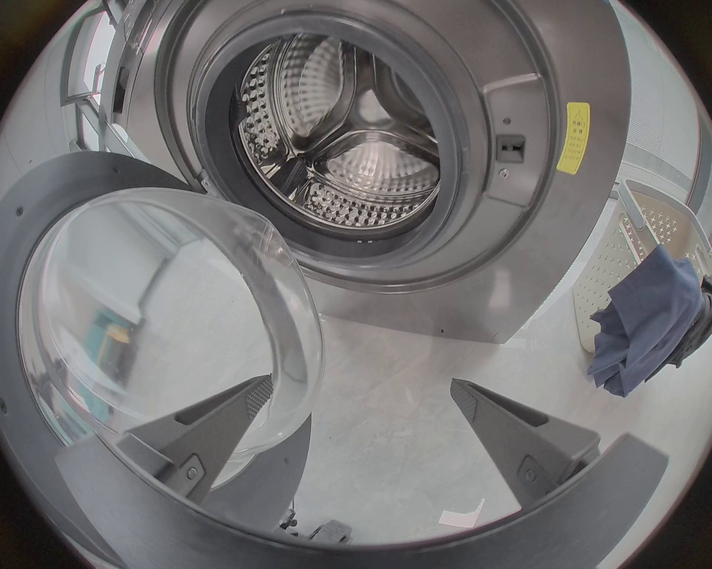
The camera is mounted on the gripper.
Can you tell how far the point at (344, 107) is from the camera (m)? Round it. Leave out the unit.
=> 0.33
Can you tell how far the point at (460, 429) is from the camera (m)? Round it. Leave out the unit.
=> 0.34
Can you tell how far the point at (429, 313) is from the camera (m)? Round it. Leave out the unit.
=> 0.36
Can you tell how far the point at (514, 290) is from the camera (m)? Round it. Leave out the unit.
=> 0.22
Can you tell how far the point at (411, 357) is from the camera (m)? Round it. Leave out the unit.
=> 0.49
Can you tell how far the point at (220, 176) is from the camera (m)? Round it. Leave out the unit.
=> 0.21
